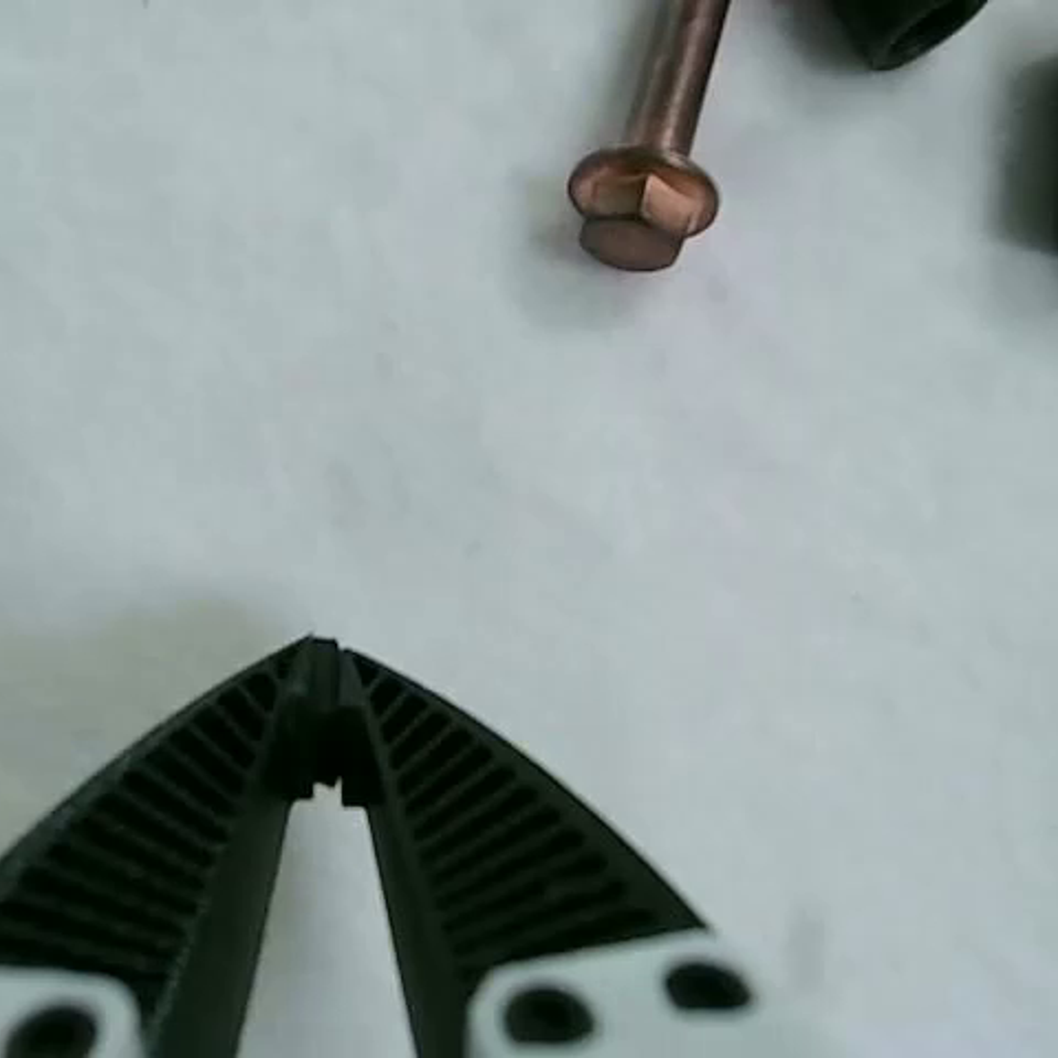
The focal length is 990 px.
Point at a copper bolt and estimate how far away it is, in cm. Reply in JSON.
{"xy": [640, 197], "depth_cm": 14.2}
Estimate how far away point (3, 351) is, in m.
0.161
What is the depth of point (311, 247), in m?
0.160
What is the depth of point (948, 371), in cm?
14.9
